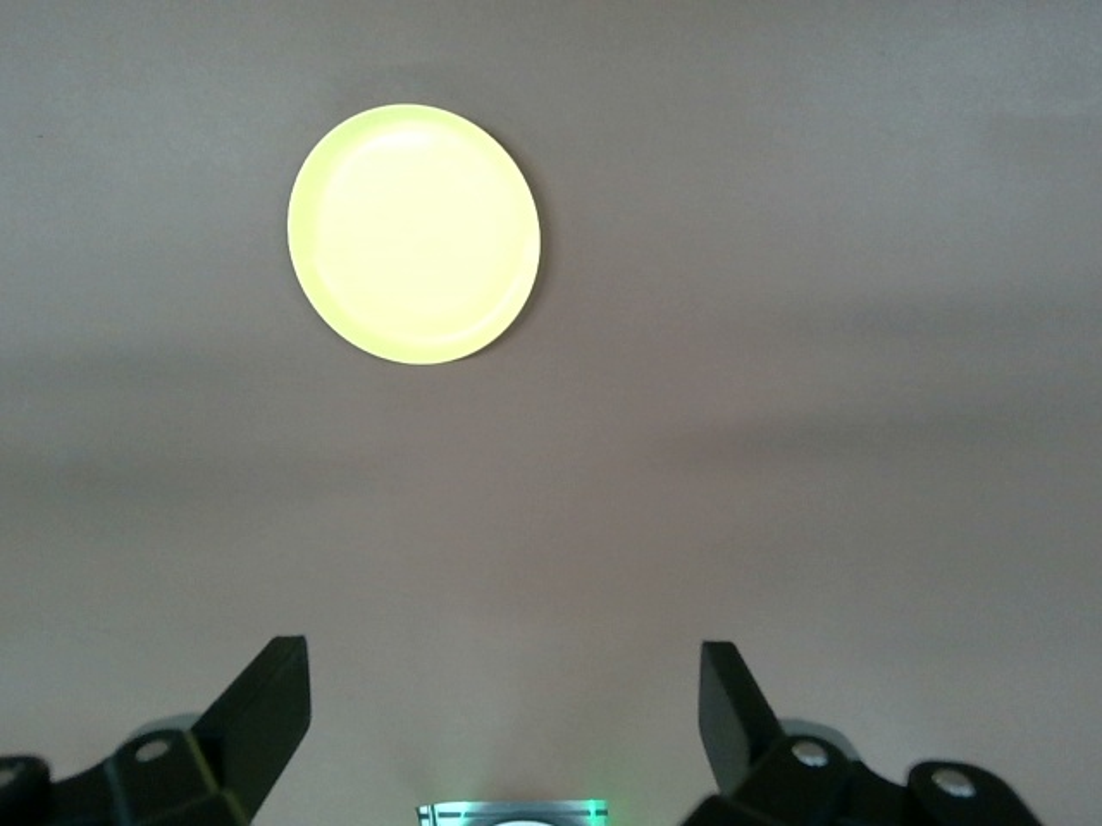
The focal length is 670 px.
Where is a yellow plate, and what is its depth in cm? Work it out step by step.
Position in the image: (410, 215)
Endpoints: (414, 105), (414, 362)
Span in pixels = 362 − 105 = 257 px
Actual span ≈ 18.5 cm
Distance = focal length × actual span ÷ span in pixels = 670 × 18.5 ÷ 257 = 48.2 cm
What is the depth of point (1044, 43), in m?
0.454
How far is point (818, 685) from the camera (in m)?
0.626
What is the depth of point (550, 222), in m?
0.497
